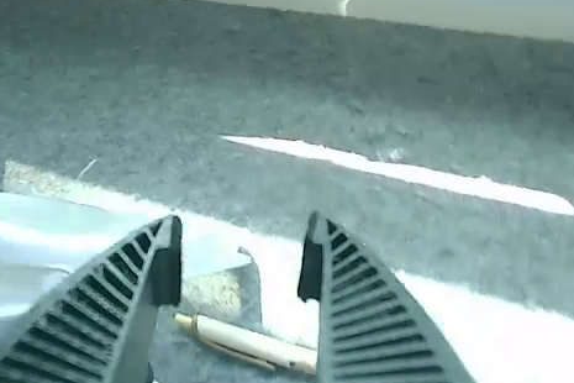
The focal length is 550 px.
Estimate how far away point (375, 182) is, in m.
0.35
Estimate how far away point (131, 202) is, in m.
0.37
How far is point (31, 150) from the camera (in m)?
0.42
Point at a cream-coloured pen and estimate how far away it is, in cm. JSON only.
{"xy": [254, 347], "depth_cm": 27.7}
